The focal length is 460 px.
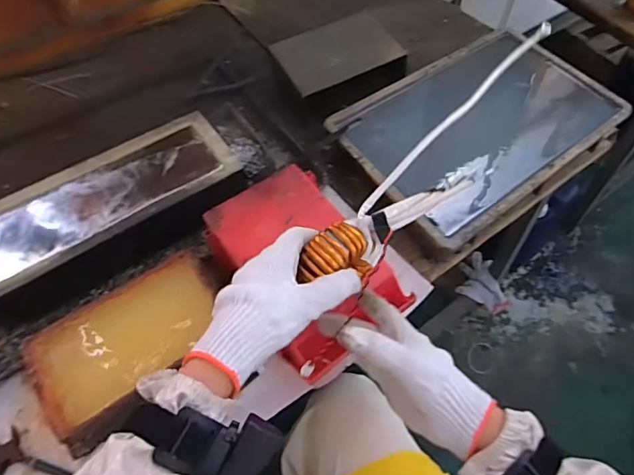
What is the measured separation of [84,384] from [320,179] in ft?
1.267

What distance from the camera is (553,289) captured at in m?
1.480

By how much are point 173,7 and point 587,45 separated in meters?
1.946

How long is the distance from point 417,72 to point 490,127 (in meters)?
0.167

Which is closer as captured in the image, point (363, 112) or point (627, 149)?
point (363, 112)

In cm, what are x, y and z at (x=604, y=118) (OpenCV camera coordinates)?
(46.2, -19.0, 67.2)

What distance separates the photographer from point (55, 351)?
1.911 feet

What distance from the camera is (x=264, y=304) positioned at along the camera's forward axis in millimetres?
362

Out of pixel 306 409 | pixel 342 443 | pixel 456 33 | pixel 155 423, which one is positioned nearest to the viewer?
pixel 155 423

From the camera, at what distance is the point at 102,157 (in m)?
0.700

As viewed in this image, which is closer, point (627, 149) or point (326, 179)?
point (326, 179)

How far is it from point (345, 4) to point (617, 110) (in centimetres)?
63.7

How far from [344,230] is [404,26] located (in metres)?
0.722

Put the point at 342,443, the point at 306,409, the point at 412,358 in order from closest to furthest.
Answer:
1. the point at 412,358
2. the point at 342,443
3. the point at 306,409

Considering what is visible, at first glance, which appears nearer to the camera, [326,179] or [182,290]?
[182,290]

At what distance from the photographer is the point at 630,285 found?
58.24 inches

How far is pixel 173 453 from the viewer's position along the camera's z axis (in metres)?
0.323

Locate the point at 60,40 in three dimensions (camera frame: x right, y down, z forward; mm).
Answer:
(-488, -389, 959)

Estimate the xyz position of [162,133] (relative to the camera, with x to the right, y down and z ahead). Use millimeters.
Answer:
(-218, -155, 708)

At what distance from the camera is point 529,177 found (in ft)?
2.057

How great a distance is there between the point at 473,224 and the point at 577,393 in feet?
3.279

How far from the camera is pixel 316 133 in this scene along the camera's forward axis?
31.45 inches

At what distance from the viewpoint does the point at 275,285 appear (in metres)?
0.376
